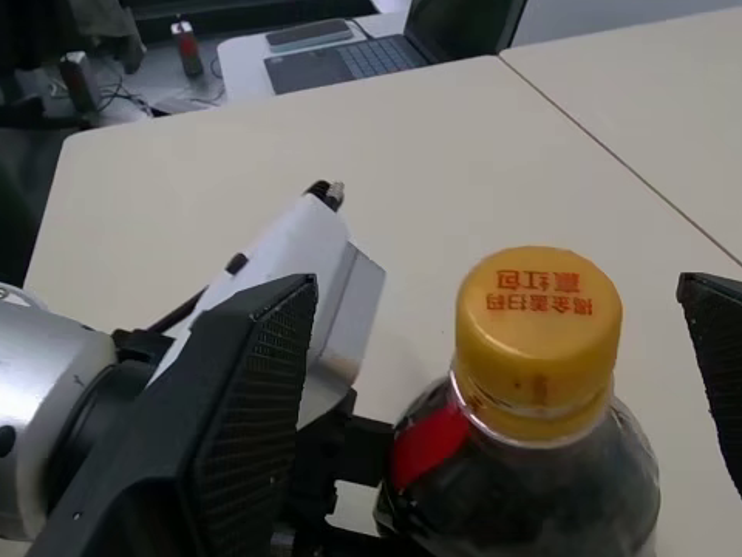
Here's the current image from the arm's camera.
[request] Would the bottle seen at [521, 475] have a smaller row number than the yellow cap seen at [538, 308] in an image array where row 0 is the top?
A) yes B) no
[reply] B
[request] Nudging the yellow cap seen at [538, 308] so it sits further from the image's vertical centre line means moving it which way, left or right?
A) left B) right
[reply] B
